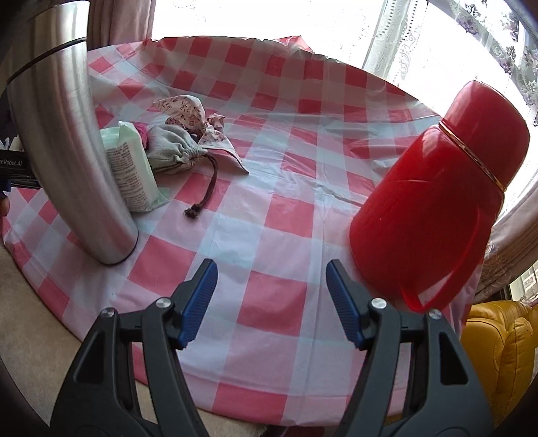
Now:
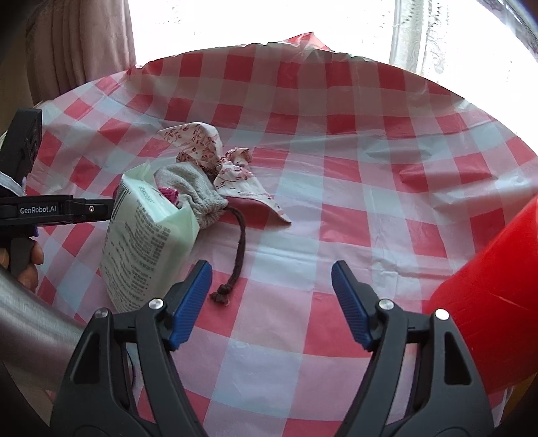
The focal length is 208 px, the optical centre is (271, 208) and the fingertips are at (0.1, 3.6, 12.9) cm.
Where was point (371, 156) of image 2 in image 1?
[328, 131]
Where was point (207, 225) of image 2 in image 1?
[190, 164]
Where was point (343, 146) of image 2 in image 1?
[307, 122]
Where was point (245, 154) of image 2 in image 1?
[222, 120]
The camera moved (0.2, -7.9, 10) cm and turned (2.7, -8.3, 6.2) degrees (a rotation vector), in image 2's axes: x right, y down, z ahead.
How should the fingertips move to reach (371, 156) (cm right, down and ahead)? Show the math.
In image 1: (328, 131)
Lens distortion: too large to triangulate
Depth by eye: about 30.4 cm
Right of the camera: about 16.3 cm
Down from the camera: about -8.6 cm
Offset = (right, down, depth) - fingertips = (16.3, -8.6, 30.4) - (0.1, 3.6, 12.9) = (16.2, -12.2, 17.5) cm
Would closing now pinch that exact spot? no
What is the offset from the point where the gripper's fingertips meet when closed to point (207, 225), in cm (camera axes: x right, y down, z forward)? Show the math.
In image 1: (190, 164)
Lens distortion: too large to triangulate
Depth by eye: about 19.7 cm
Right of the camera: about -6.4 cm
Down from the camera: about 1.6 cm
Offset = (right, down, depth) - fingertips = (-6.4, 1.6, 19.7) - (0.1, 3.6, 12.9) = (-6.5, -2.0, 6.8) cm
Would closing now pinch that exact spot? no
